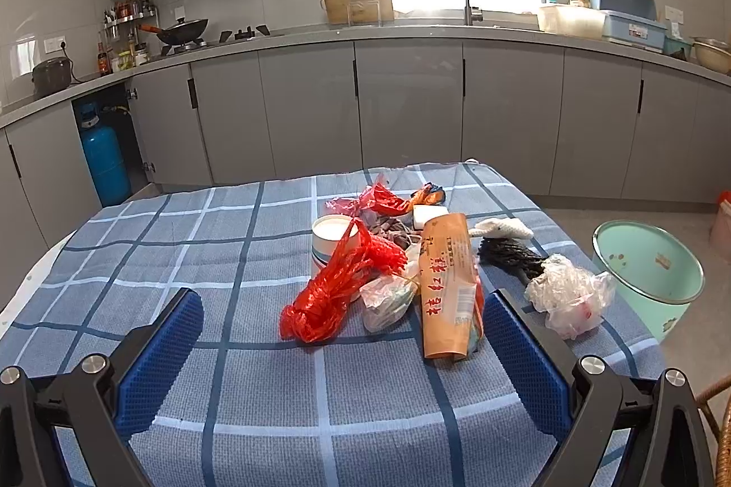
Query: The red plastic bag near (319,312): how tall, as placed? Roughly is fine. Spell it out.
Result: seven centimetres
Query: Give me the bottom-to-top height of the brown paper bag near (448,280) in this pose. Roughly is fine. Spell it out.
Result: nine centimetres
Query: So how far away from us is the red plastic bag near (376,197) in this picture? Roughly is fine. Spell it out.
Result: fifty-two centimetres
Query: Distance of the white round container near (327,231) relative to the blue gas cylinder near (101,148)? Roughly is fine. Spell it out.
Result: one hundred seventy-eight centimetres
